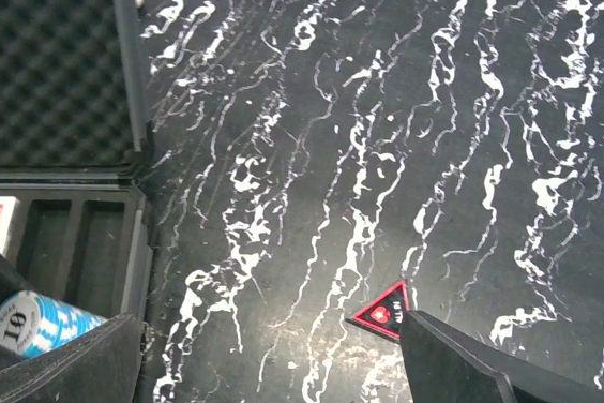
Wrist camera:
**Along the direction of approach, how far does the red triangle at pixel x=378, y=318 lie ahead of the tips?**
0.149 meters

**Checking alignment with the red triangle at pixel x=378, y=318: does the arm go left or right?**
right

